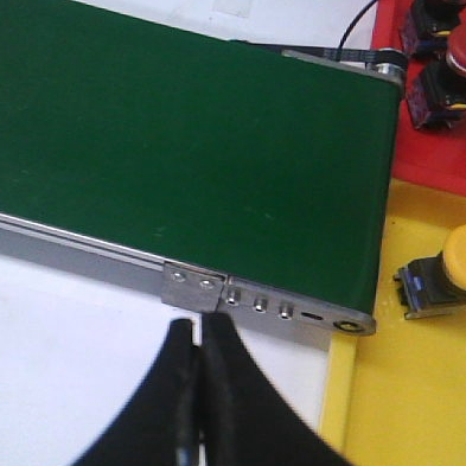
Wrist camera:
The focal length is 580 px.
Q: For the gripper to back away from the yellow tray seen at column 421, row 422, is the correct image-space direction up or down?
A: up
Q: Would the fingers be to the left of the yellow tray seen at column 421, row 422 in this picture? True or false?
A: true
